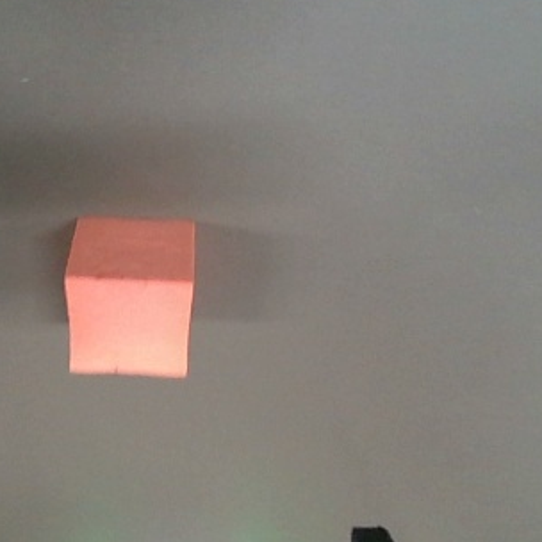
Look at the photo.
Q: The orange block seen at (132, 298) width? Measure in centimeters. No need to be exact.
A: Around 6 cm.
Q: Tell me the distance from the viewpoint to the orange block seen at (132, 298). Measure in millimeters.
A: Around 331 mm.
